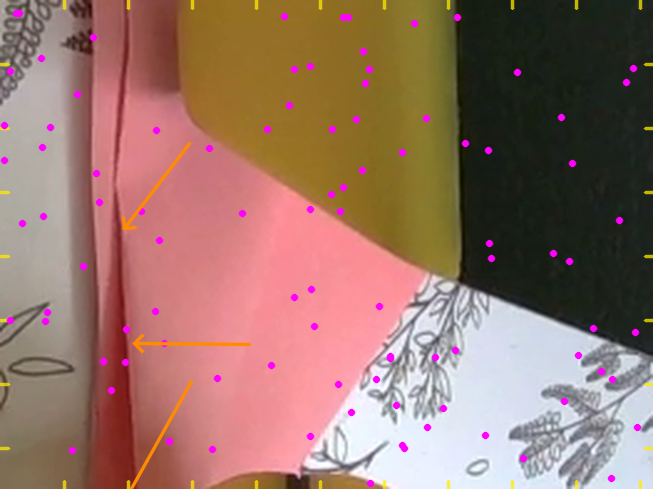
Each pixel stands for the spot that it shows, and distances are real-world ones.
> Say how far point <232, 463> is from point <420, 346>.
3.6 centimeters.
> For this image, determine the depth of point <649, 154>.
7.1 centimeters.
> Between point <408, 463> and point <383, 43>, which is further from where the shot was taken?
Point <408, 463>.
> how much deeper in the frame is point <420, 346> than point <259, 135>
5.0 centimeters.
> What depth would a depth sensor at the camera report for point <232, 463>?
11.6 centimeters.
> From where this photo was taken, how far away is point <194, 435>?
11.1 centimeters.
